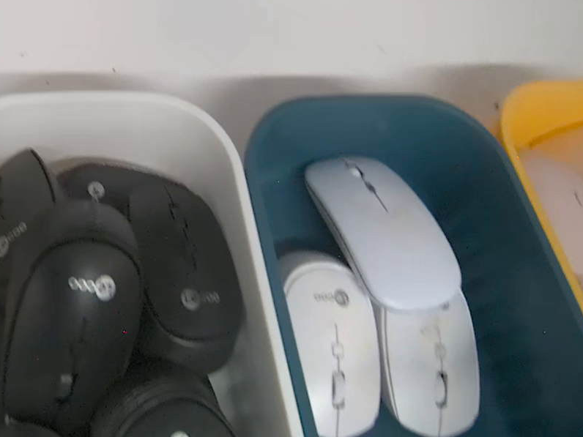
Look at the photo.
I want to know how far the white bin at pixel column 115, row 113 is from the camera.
Estimated at 26.6 cm.
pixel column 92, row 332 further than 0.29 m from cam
No
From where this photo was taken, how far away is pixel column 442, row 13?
Close to 49.8 cm.
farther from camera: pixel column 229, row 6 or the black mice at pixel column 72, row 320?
Pixel column 229, row 6 is further.
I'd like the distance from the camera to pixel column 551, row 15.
It's about 55.0 cm away.
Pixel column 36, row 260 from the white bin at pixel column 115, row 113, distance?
Approximately 10.8 cm.
